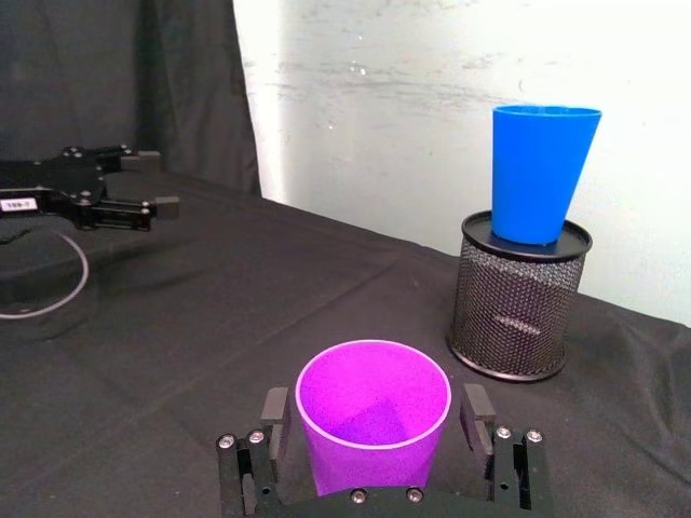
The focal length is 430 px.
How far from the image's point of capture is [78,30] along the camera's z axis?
687 mm

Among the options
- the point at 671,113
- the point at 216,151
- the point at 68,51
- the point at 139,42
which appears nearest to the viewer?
the point at 671,113

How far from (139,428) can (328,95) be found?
0.784 m

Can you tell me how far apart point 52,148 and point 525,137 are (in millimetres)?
772

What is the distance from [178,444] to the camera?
0.244m

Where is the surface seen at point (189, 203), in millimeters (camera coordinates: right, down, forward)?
(-242, -88, 663)

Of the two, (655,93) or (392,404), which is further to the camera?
(655,93)

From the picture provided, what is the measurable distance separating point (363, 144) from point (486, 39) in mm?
305

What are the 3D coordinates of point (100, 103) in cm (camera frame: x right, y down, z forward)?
(-42.8, -27.5, 73.9)

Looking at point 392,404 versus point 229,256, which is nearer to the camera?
point 392,404

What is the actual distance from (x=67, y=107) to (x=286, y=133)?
447 millimetres

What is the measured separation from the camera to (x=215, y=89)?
35.23 inches

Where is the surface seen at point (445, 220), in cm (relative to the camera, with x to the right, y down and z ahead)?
(19.3, -7.5, 81.7)

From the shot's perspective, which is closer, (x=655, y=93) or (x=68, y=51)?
(x=655, y=93)

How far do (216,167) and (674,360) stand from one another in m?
0.875

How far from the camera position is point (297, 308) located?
38.3 cm

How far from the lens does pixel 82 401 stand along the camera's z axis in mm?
274

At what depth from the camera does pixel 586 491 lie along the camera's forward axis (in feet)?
0.718

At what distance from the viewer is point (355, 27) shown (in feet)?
2.618

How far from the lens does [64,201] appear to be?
0.321m

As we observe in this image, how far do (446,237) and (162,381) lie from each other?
640 millimetres

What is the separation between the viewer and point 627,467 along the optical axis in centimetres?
23.1

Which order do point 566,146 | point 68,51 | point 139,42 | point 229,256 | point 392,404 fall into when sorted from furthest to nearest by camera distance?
point 139,42 → point 68,51 → point 229,256 → point 566,146 → point 392,404
